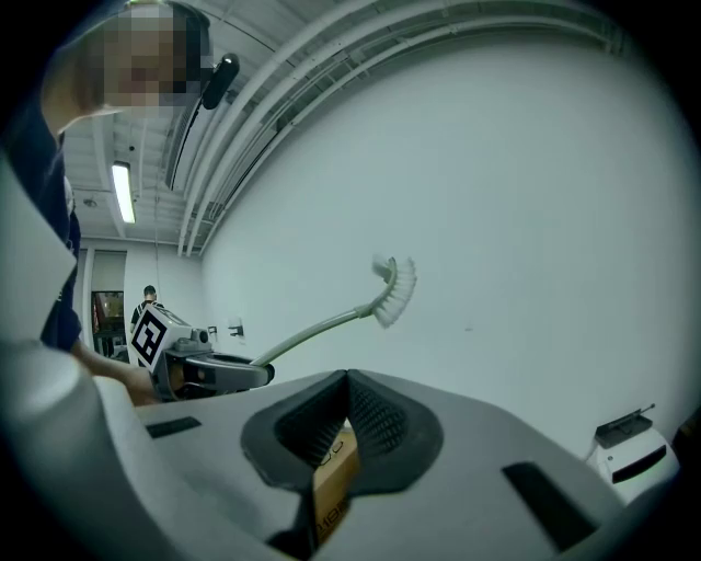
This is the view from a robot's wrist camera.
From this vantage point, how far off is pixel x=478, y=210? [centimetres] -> 41.5 cm or so.
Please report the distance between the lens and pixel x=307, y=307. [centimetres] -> Roughly 80.8 cm from the viewpoint.
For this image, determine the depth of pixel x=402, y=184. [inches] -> I'd estimate 21.8 in.
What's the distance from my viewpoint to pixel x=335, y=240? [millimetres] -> 719 mm.
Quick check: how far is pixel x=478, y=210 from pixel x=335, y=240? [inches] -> Approximately 21.9 in.
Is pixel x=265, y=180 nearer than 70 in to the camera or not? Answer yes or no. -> yes
